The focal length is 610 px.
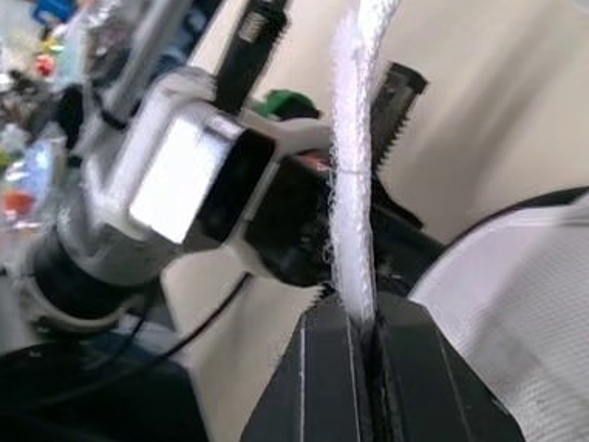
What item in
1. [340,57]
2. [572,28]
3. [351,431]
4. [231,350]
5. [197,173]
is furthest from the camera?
[231,350]

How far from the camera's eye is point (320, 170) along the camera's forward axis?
209 millimetres

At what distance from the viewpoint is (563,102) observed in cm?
23.2

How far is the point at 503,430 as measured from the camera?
64 millimetres

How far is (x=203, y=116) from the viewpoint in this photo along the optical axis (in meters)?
0.170

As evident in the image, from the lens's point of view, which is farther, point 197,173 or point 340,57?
point 197,173

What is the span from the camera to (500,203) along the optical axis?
0.236 meters

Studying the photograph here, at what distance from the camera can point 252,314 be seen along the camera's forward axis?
1.137 feet

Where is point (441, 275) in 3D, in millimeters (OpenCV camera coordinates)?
(43, 16, 174)

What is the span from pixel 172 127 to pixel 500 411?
130mm

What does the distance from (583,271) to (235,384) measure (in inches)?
9.23

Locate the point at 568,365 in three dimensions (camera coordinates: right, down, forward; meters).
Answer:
(0.056, 0.029, 0.119)

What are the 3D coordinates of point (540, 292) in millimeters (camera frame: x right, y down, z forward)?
(58, 17, 139)

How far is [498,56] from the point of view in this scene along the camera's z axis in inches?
10.86

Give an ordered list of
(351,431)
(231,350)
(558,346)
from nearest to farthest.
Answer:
(351,431), (558,346), (231,350)

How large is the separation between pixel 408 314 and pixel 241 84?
115 millimetres

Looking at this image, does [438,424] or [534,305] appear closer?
[438,424]

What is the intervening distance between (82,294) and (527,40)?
0.823 ft

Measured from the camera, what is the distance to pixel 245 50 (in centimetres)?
17.6

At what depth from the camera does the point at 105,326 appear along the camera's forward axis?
355mm

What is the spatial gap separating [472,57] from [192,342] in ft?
0.794

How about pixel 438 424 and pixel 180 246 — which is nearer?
pixel 438 424

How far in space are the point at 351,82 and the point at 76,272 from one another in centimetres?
26.1
